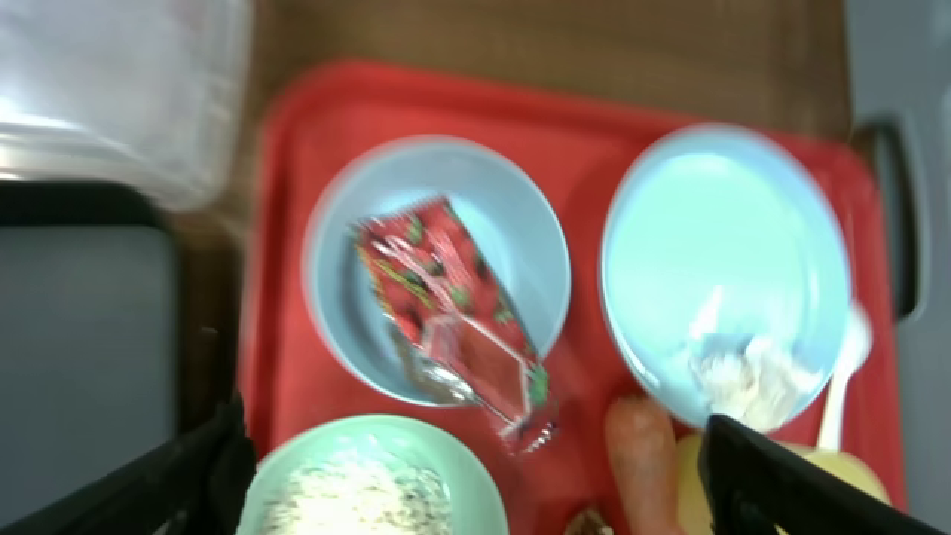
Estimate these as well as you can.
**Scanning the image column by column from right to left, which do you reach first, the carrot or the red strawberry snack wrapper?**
The carrot

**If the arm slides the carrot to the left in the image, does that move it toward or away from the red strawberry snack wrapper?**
Toward

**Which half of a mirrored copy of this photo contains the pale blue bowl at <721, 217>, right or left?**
Left

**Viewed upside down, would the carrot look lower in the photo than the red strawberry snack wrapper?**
No

